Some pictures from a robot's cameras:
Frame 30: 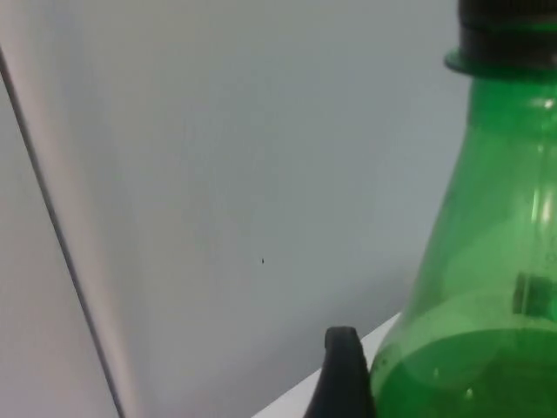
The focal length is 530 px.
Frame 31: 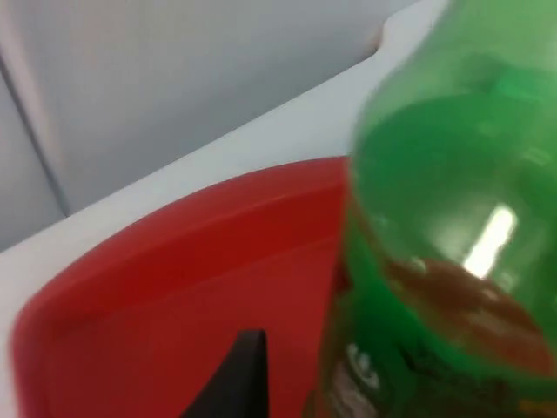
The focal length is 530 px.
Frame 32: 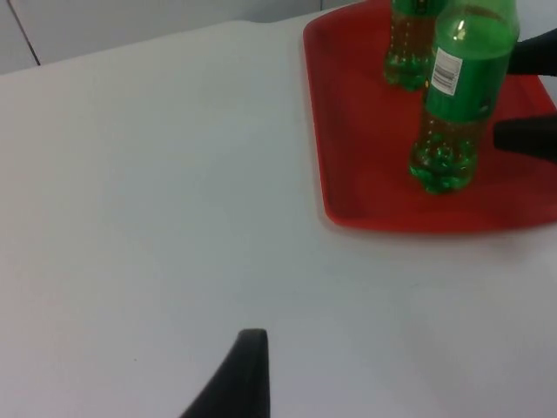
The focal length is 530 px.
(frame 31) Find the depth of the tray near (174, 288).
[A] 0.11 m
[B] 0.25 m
[B] 0.25 m
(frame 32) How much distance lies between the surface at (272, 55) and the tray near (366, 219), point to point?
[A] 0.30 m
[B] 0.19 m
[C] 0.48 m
[A] 0.30 m
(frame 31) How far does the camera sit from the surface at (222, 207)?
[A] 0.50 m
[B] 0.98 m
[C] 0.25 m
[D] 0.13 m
[C] 0.25 m
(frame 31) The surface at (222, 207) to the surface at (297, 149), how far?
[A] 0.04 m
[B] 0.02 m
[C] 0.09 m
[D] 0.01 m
[C] 0.09 m
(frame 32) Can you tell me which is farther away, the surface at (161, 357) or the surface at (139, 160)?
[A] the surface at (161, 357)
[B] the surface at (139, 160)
[B] the surface at (139, 160)
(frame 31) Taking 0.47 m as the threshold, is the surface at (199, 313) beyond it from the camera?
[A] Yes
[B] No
[B] No
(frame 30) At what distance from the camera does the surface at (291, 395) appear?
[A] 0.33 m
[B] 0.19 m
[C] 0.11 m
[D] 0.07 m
[A] 0.33 m
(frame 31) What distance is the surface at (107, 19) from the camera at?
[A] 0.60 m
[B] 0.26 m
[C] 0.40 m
[B] 0.26 m
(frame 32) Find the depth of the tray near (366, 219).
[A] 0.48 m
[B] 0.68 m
[A] 0.48 m
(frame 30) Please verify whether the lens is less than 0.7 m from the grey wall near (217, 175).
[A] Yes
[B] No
[A] Yes
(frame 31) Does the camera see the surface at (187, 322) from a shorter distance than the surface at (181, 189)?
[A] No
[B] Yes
[B] Yes
